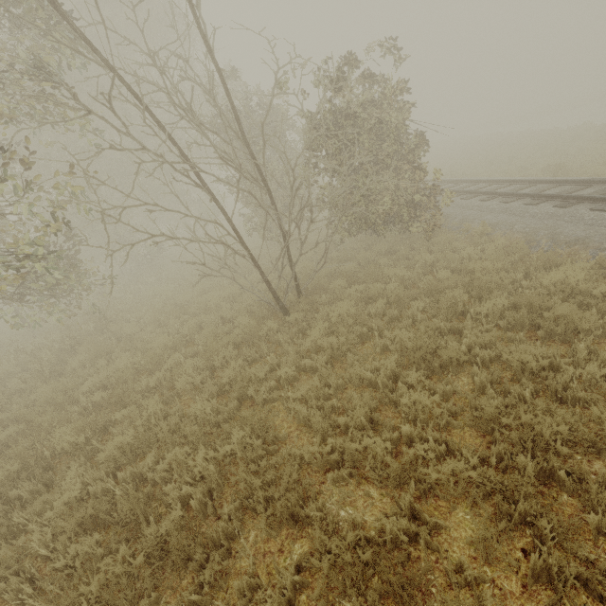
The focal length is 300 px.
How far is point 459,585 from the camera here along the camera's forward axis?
8.87 feet

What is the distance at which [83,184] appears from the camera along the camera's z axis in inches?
562

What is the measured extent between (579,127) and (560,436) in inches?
1153

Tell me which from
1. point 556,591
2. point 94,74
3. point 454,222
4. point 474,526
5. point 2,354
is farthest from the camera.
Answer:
point 94,74

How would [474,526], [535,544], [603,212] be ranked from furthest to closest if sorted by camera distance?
[603,212] > [474,526] > [535,544]

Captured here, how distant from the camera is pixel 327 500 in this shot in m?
3.73

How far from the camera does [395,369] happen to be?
16.9 feet

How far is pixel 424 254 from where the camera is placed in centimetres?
850

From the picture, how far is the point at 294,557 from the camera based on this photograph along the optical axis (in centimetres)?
335

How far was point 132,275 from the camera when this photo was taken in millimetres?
16875

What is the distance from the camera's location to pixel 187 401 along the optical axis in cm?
640

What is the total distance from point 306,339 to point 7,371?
966 cm

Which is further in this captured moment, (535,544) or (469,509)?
(469,509)

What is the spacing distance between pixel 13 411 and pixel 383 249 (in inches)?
418

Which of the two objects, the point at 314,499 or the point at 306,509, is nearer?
the point at 306,509

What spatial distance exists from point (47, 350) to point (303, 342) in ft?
28.6

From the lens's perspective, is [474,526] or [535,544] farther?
[474,526]

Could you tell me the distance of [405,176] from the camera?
9.34 metres

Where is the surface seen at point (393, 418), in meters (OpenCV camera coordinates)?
(1.38, 1.76, 4.62)

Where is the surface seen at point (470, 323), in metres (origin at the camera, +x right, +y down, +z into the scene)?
(3.06, 0.37, 5.54)

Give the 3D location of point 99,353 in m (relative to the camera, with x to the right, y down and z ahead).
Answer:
(-5.87, 1.46, 8.75)

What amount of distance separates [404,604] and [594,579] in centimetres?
151
